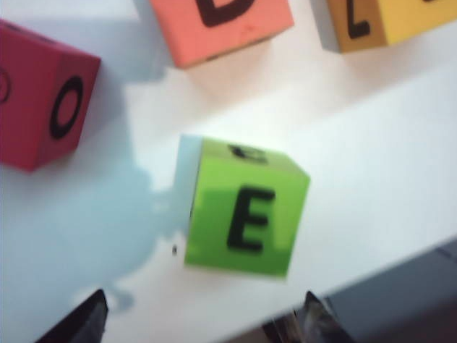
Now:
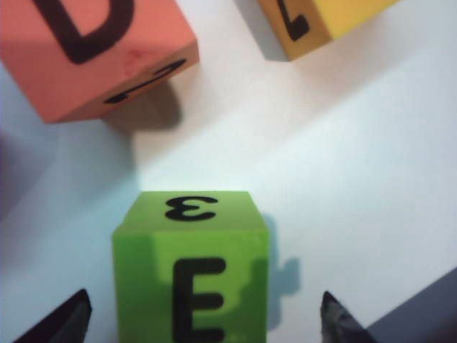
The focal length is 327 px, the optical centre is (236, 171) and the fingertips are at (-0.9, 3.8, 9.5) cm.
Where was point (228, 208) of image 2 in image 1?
[275, 158]
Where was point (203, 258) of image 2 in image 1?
[260, 187]
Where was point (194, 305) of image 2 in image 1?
[246, 220]
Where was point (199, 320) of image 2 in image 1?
[247, 233]
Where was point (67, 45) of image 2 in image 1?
[203, 12]
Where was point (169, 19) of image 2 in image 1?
[278, 7]
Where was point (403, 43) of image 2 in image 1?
[432, 57]
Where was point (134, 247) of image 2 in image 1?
[215, 167]
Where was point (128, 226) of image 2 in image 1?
[209, 153]
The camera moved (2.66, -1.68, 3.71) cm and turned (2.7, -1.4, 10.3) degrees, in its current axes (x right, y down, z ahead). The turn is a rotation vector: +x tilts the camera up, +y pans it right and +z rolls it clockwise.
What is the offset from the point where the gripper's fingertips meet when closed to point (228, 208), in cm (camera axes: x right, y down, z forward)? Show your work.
Same point in image 1: (275, 158)
Lens distortion: small
With the camera's turn undone = (275, 158) rotated by (-2.7, 1.4, -10.3) degrees = (281, 166)
Parallax in x = 281 − 228 = 53 px
Pixels from centre = 281 − 236 = 45 px
Depth = (focal length × move right − pixels from centre × move ahead) / parallax = (327 × 2.66 − 45 × 3.71) / 53 = (869.82 − 166.95) / 53 = 702.87 / 53 = 13.3 cm
Right of the camera = (x − centre x) × depth / focal length = (228 − 236) × 13.3 / 327 = -0.3 cm
Down from the camera = (y − centre y) × depth / focal length = (208 − 171) × 13.3 / 327 = 1.5 cm
Offset = (right, down, depth) − fingertips = (-0.3, 1.5, 13.3) − (-0.9, 3.8, 9.5) = (0.6, -2.3, 3.8) cm
If I closed now, would that point be between the fingertips? no
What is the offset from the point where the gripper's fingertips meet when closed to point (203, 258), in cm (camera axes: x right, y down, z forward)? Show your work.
Same point in image 1: (260, 187)
Lens distortion: small
With the camera's turn undone = (260, 187) rotated by (-2.7, 1.4, -10.3) degrees = (272, 197)
Parallax in x = 272 − 203 = 69 px
Pixels from centre = 272 − 236 = 36 px
Depth = (focal length × move right − pixels from centre × move ahead) / parallax = (327 × 2.66 − 36 × 3.71) / 69 = (869.82 − 133.56) / 69 = 736.26 / 69 = 10.7 cm
Right of the camera = (x − centre x) × depth / focal length = (203 − 236) × 10.7 / 327 = -1.1 cm
Down from the camera = (y − centre y) × depth / focal length = (258 − 171) × 10.7 / 327 = 2.8 cm
Offset = (right, down, depth) − fingertips = (-1.1, 2.8, 10.7) − (-0.9, 3.8, 9.5) = (-0.2, -1.0, 1.2) cm
If I closed now, would that point be between the fingertips? no
